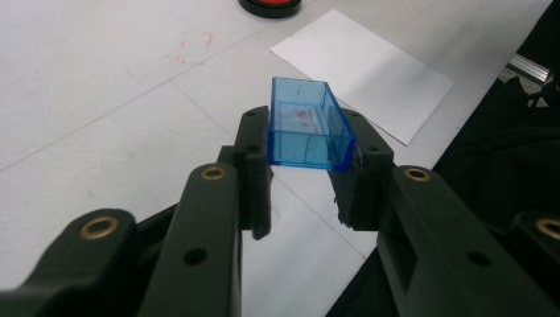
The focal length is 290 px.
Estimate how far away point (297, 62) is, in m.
0.263
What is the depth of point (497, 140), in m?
0.248
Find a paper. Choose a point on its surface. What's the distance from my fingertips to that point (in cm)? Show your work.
Where the fingertips would meet: pixel (292, 146), depth ≈ 10.8 cm
Paper: pixel (391, 89), depth ≈ 26.1 cm
Ahead = object depth − fingertip depth = 26.1 − 10.8 = 15.3 cm
Right of the fingertips ≈ 9.7 cm
Down from the fingertips ≈ -5.9 cm
Straight-line distance = √(ahead² + right² + down²) = √(15.3² + 9.7² + (-5.9)²) = 19.1 cm
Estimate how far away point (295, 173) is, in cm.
20.4
